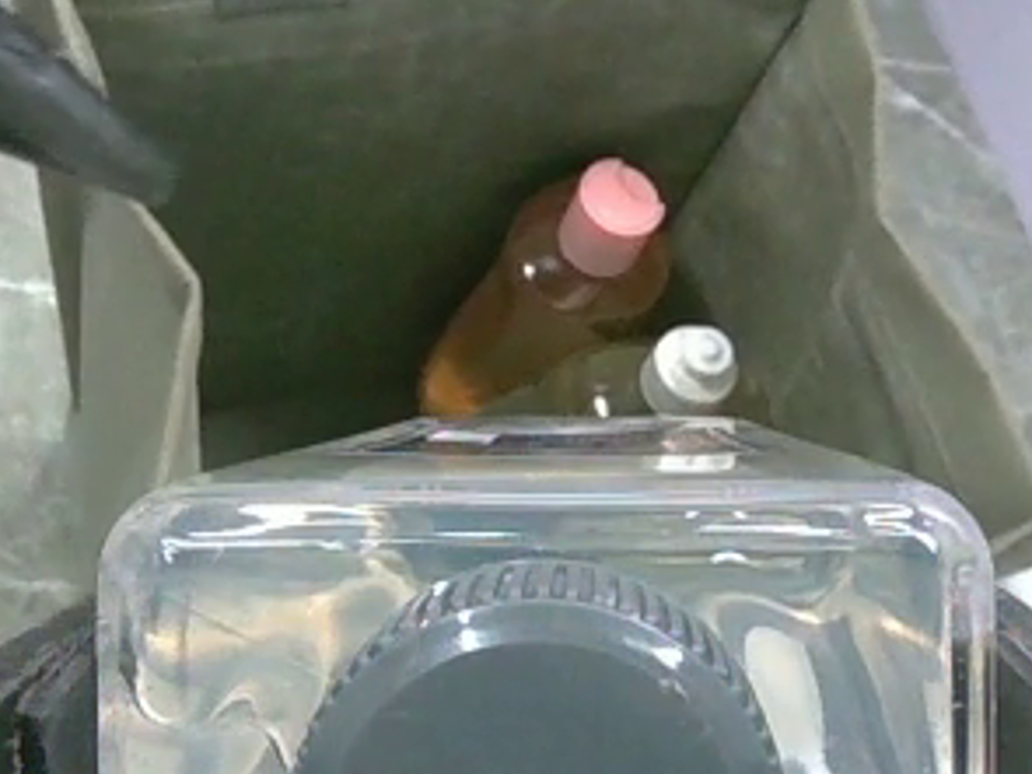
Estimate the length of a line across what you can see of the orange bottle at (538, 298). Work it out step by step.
Physical size ≈ 4.8 cm
Edge pixels: (508, 241), (569, 355)
Size in pixels = sqrt((569 - 508)^2 + (355 - 241)^2) = 129 px
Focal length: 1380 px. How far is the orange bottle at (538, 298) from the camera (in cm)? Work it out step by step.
Distance = focal length * physical size / size in pixels = 1380 * 4.8 / 129 = 51.3 cm
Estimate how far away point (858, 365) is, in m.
0.437
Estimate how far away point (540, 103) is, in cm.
47.3
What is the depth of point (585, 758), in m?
0.093
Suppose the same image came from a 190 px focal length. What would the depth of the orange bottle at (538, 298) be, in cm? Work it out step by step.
Distance = focal length * physical size / size in pixels = 190 * 4.8 / 129 = 7.1 cm
